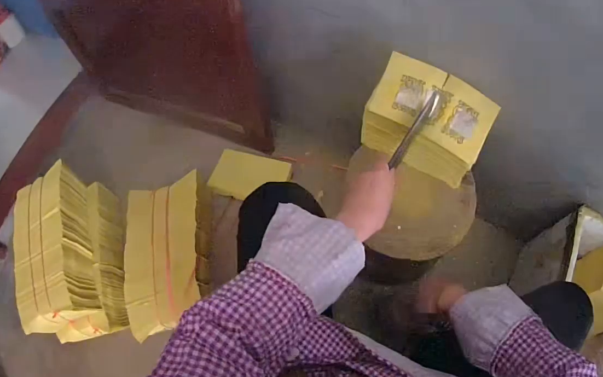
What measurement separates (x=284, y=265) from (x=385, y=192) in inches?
7.28

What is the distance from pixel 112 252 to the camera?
0.87 metres

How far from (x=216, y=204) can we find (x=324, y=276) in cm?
67.8

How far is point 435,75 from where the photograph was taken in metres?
0.55

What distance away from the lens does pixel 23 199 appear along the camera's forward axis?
2.505 feet

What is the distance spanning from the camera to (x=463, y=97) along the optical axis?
1.746 feet

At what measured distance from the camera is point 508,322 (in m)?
0.35

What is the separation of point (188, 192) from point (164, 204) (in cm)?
7.5

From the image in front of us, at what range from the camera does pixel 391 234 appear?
1.915 ft

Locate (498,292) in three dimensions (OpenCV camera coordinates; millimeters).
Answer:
(274, 142, 396)

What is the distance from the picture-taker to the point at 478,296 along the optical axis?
1.313ft

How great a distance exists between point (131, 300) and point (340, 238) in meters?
0.64

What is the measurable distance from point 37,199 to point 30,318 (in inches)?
13.20

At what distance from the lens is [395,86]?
55.9 cm

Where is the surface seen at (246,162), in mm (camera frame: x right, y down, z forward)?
(-161, -77, 985)

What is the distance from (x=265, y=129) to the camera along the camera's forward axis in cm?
92.9

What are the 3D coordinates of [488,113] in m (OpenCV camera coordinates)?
(0.325, -0.137, 0.518)
